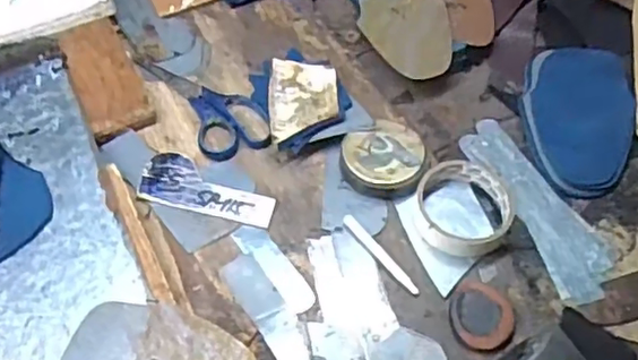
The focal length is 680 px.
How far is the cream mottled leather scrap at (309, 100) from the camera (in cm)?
64.9
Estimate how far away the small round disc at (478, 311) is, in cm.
53.8
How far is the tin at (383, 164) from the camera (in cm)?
62.0
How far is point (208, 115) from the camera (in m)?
0.67
